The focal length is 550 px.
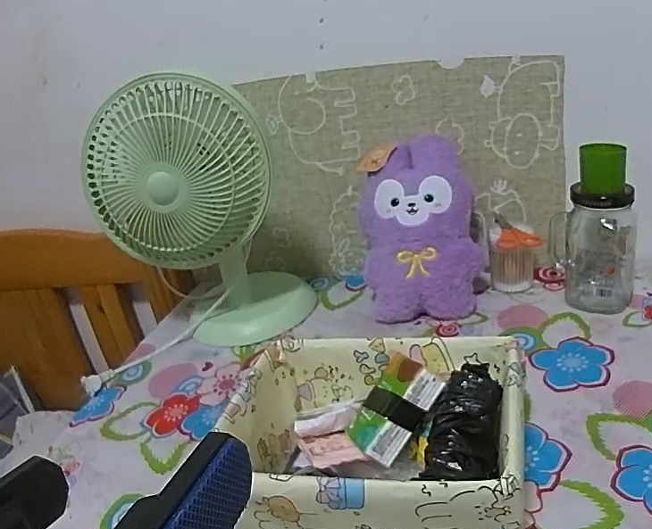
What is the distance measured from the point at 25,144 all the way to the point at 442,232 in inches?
29.34

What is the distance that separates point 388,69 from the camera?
2.175 ft

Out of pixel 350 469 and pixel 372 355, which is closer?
pixel 350 469

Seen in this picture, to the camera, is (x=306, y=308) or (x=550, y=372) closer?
(x=550, y=372)

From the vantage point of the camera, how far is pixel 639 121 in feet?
1.945

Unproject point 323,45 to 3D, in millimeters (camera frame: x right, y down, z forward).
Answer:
(-14, -280, 674)

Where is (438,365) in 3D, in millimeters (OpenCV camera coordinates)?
(83, 76, 404)

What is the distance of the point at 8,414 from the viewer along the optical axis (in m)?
0.958

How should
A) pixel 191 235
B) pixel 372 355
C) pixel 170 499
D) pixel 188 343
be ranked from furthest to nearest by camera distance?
pixel 188 343
pixel 191 235
pixel 372 355
pixel 170 499

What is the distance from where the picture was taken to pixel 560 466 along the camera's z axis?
0.375 m

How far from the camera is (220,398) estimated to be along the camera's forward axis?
1.850ft

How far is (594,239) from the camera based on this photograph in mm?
537

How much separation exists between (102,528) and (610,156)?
602 mm

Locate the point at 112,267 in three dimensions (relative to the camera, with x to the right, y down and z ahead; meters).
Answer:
(-0.356, 0.002, 0.860)

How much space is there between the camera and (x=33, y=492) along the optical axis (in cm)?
12.7

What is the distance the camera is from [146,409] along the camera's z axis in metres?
0.568

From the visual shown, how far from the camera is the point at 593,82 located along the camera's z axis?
1.946ft

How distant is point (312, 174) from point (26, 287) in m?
0.621

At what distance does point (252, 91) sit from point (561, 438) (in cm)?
57.6

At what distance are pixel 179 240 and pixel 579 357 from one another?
1.415 ft

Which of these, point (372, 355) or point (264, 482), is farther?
point (372, 355)

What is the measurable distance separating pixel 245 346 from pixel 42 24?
2.085 ft

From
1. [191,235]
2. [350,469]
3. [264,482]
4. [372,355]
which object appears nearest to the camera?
[264,482]
